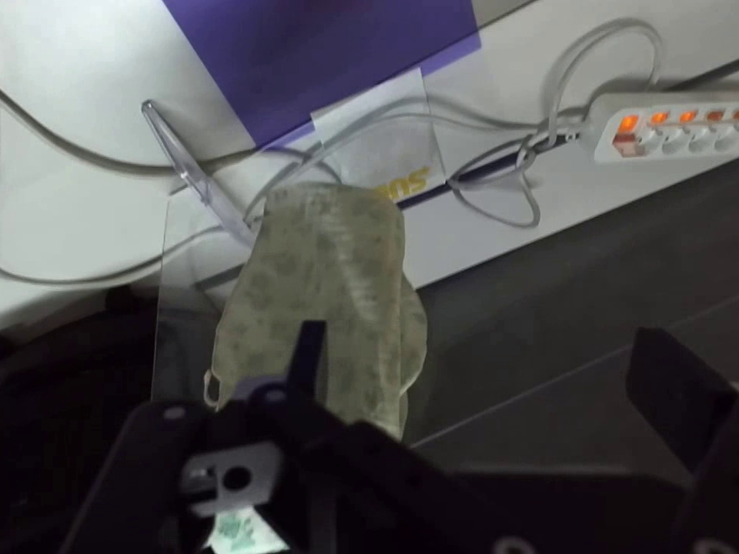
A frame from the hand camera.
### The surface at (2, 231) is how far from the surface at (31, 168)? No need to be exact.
9 cm

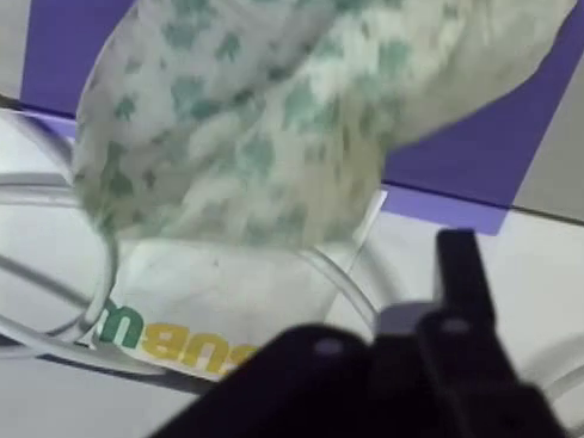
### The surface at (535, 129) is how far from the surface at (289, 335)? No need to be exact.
35 cm

